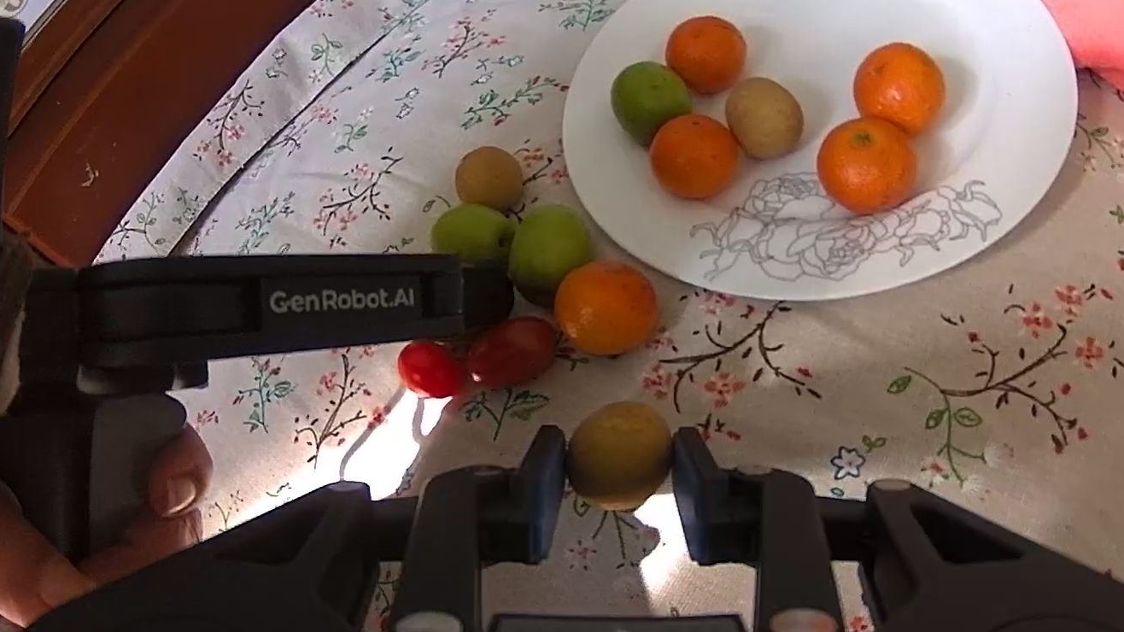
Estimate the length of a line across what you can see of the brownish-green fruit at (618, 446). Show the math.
True size ≈ 2.4 cm
Edges: (618, 402), (618, 510)
Size in the image = 510 − 402 = 108 px
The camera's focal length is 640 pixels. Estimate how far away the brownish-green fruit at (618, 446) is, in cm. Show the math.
Distance = focal length × true size ÷ size in the image = 640 × 2.4 ÷ 108 = 14.2 cm
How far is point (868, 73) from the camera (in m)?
0.193
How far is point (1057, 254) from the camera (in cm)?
17.5
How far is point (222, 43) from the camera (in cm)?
35.9
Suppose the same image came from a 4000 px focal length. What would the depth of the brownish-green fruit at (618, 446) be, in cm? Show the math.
Distance = focal length × true size ÷ size in the image = 4000 × 2.4 ÷ 108 = 88.9 cm
